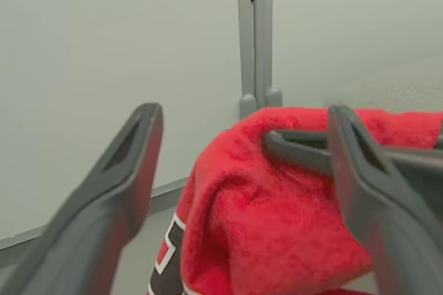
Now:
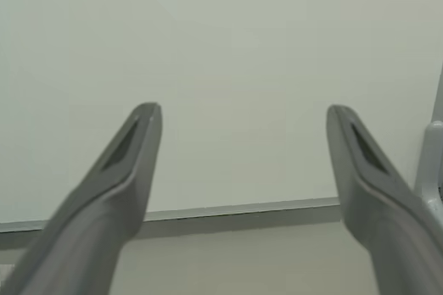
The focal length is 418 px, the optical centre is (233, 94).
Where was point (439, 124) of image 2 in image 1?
[249, 96]
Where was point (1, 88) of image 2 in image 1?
out of view
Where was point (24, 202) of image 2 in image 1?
out of view
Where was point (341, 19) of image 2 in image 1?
[140, 19]
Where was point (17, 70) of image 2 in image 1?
out of view
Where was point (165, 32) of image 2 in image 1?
out of view
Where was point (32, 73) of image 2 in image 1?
out of view
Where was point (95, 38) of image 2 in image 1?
out of view
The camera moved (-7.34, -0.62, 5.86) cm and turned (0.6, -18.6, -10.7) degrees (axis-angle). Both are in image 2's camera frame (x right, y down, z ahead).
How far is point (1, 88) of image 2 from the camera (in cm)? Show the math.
Same point in image 1: out of view, so can't triangulate
Depth by eye ≈ 65.4 cm
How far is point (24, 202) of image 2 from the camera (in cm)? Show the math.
Same point in image 1: out of view, so can't triangulate
Depth by eye ≈ 74.0 cm
